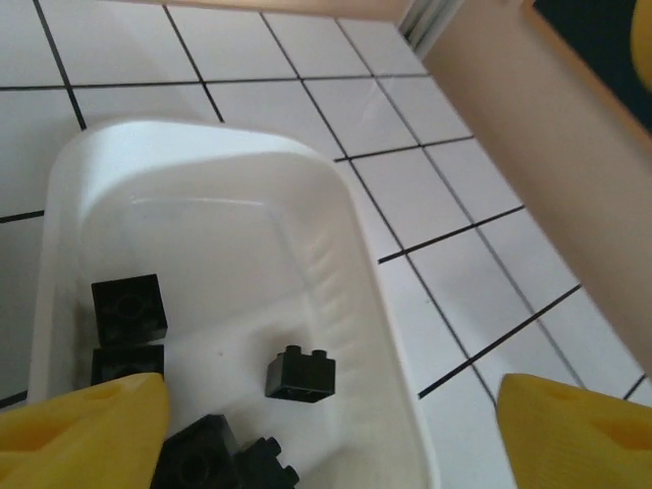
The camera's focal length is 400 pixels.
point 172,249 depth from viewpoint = 10.0 in
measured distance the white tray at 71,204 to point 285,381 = 5.5 in
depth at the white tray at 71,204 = 7.8 in
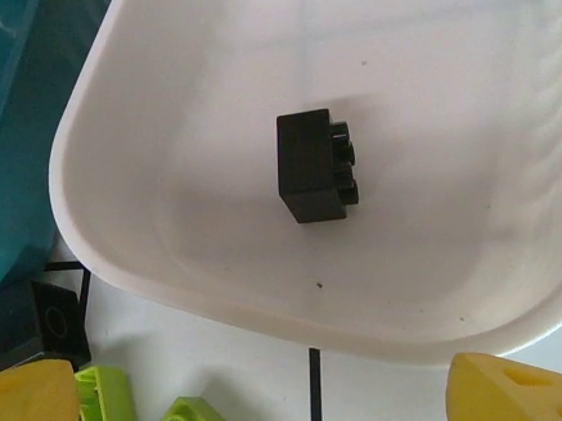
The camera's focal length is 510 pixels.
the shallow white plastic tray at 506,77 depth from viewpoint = 8.0 in
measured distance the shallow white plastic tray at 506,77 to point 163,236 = 5.9 in
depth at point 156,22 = 7.7 in
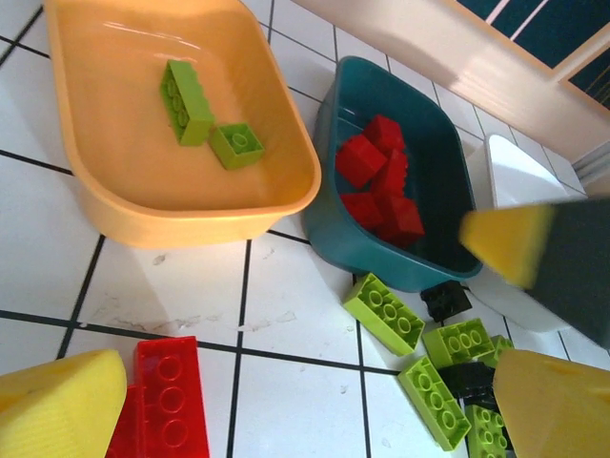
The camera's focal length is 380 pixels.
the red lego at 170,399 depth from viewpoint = 7.7 in
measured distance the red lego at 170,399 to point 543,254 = 7.3 in
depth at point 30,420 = 2.5 in
